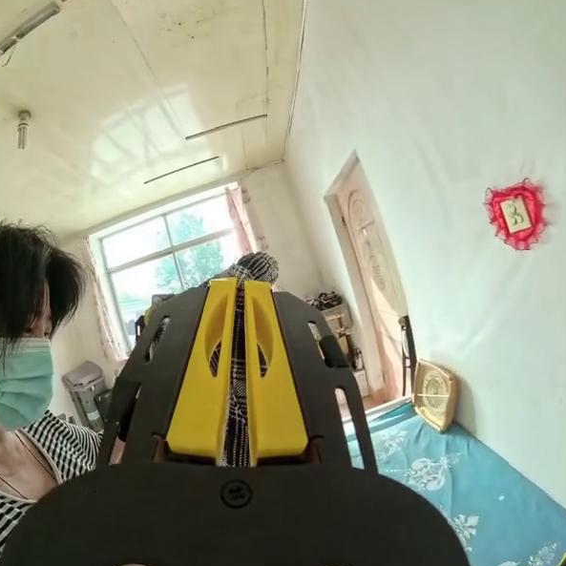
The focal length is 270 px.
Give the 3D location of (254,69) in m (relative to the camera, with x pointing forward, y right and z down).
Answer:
(1.850, -0.166, -1.813)

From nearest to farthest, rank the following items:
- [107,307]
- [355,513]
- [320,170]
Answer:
1. [355,513]
2. [320,170]
3. [107,307]

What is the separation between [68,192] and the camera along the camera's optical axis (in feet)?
7.939

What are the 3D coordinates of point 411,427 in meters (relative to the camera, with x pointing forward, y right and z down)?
(1.387, 0.799, 0.837)

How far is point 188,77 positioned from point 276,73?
0.801 m

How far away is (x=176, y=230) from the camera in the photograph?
3985mm

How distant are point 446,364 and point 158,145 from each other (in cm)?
314.7

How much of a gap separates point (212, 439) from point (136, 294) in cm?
454.0

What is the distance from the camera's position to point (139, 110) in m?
1.797

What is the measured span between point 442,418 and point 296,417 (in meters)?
1.629

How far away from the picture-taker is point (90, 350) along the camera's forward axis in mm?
3536

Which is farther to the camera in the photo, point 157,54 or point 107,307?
point 107,307

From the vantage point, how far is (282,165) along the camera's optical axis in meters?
3.947

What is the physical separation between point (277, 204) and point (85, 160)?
2.651 meters

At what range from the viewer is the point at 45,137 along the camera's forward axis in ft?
4.818

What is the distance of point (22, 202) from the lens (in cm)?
204.5

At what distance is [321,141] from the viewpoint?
231.5cm

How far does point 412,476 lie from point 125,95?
3.044 metres

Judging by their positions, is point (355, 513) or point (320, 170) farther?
point (320, 170)

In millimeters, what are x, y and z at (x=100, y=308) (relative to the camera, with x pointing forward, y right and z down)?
(3515, -2826, 401)

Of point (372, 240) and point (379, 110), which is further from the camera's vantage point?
point (372, 240)

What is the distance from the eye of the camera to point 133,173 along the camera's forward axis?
2.759 m

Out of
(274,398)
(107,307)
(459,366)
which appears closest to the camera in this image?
(274,398)
